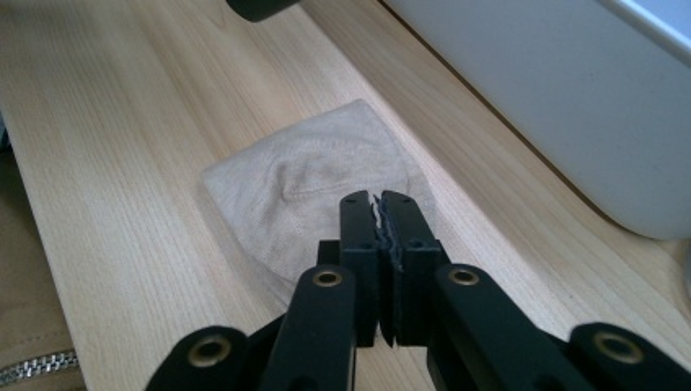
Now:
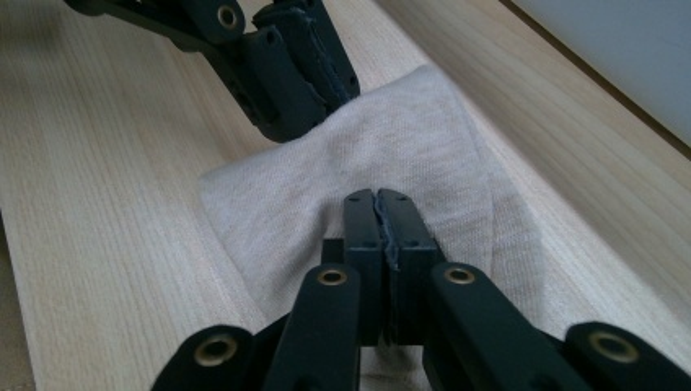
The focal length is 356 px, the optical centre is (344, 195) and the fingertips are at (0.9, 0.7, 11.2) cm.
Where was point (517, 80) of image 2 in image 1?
[431, 102]
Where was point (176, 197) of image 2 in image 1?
[176, 183]
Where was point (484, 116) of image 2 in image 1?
[407, 126]
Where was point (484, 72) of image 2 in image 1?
[408, 95]
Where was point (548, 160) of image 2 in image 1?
[450, 158]
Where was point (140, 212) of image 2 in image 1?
[149, 198]
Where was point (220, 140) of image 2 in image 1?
[210, 142]
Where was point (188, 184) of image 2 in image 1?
[185, 173]
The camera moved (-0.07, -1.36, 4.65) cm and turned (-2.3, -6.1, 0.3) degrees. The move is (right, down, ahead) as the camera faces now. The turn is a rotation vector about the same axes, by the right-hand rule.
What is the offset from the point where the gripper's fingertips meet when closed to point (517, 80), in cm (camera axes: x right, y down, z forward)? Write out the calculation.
Same point in image 1: (431, 102)
Lens distortion: small
Corrected for the turn = (431, 102) rotated by (2.3, 6.1, -0.3) degrees = (473, 83)
Shift in x = 473 - 517 = -44 px
Pixels from centre = 473 - 344 = 129 px
Depth = (focal length × move right - pixels from centre × move ahead) / shift = (356 × (-0.07) - 129 × 4.65) / (-44) = (-24.92 - 599.85) / (-44) = -624.77 / (-44) = 14.2 cm
Right of the camera = (x - centre x) × depth / focal length = (517 - 344) × 14.2 / 356 = 6.9 cm
Down from the camera = (y - centre y) × depth / focal length = (80 - 195) × 14.2 / 356 = -4.6 cm
From the fingertips = (right, down, depth) - fingertips = (6.9, -4.6, 14.2) - (0.9, 0.7, 11.2) = (6.0, -5.3, 3.0) cm
Is that point where the fingertips would close? no
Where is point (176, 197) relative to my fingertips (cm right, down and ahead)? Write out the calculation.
Same point in image 1: (176, 183)
Lens distortion: small
Corrected for the turn = (176, 183) rotated by (2.3, 6.1, -0.3) degrees = (220, 170)
Shift in x = 220 - 176 = 44 px
Pixels from centre = 220 - 344 = -124 px
Depth = (focal length × move right - pixels from centre × move ahead) / shift = (356 × (-0.07) - (-124) × 4.65) / 44 = (-24.92 - (-576.6)) / 44 = 551.68 / 44 = 12.5 cm
Right of the camera = (x - centre x) × depth / focal length = (176 - 344) × 12.5 / 356 = -5.9 cm
Down from the camera = (y - centre y) × depth / focal length = (197 - 195) × 12.5 / 356 = 0.1 cm
From the fingertips = (right, down, depth) - fingertips = (-5.9, 0.1, 12.5) - (0.9, 0.7, 11.2) = (-6.8, -0.6, 1.3) cm
Is that point where the fingertips would close? no
